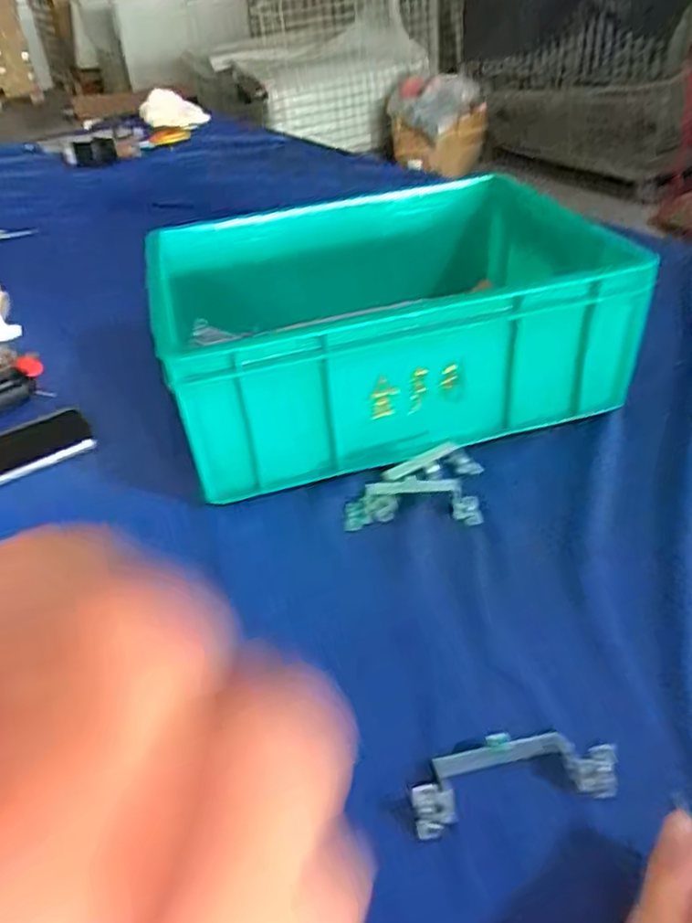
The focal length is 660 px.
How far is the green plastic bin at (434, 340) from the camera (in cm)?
67.2
